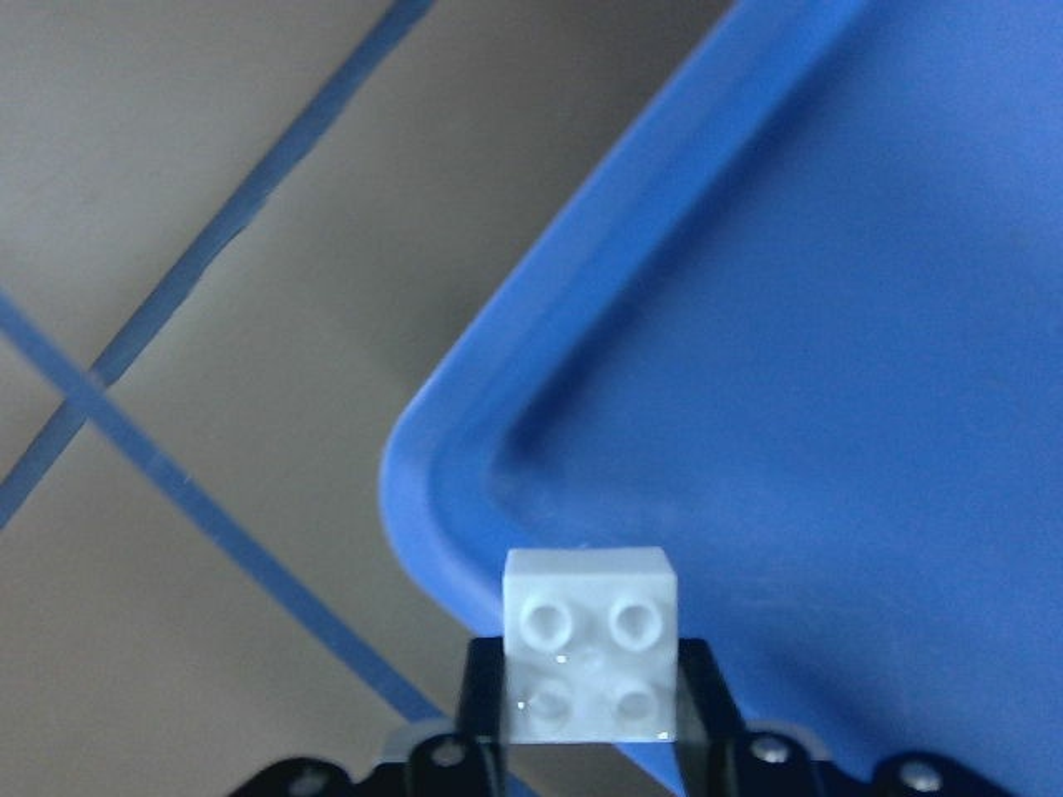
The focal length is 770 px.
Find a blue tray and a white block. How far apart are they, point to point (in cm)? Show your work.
Blue tray: at (769, 361), depth ≈ 22.7 cm
White block: at (592, 631), depth ≈ 14.5 cm
Gap across the image ≈ 8.1 cm
Depth gap = 22.7 - 14.5 = 8.2 cm
Straight-line distance = sqrt(gap across the image^2 + depth gap^2) = sqrt(8.1^2 + 8.2^2) = 11.5 cm
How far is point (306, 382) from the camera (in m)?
0.241
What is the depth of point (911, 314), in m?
0.222
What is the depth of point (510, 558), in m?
0.156
